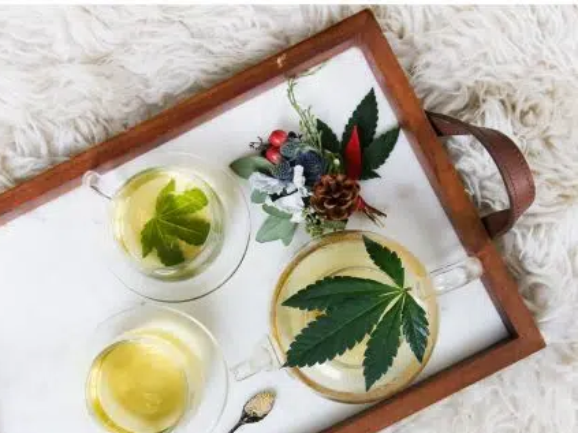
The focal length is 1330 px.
<question>Is it more than 10 ft from the camera to the silver teaspoon at (246, 418)?</question>
<answer>No</answer>
<question>how far between the glass saucer at (212, 252) and the pine cone at (335, 197)</question>
<answer>Close to 0.4 ft.</answer>
<question>depth from camera for the decorative floral arrangement at (316, 171)</question>
<answer>Looks like 3.9 ft.</answer>
